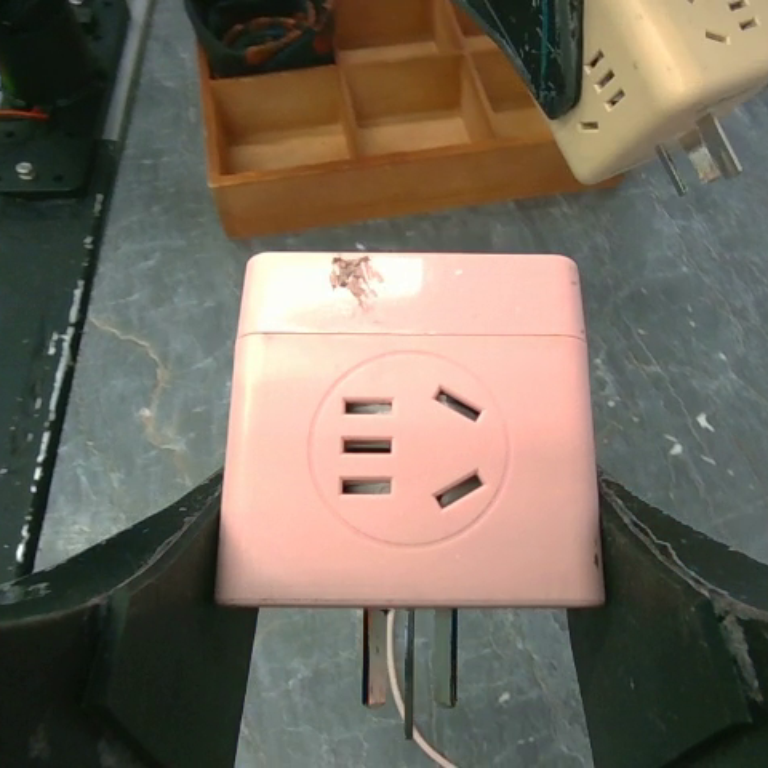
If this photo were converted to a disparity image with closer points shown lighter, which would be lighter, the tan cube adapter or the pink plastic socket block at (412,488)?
the pink plastic socket block
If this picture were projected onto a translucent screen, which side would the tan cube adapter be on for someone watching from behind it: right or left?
left
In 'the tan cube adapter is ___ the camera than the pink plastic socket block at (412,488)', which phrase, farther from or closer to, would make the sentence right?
farther from
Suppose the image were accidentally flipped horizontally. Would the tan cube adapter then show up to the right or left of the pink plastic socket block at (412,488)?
left
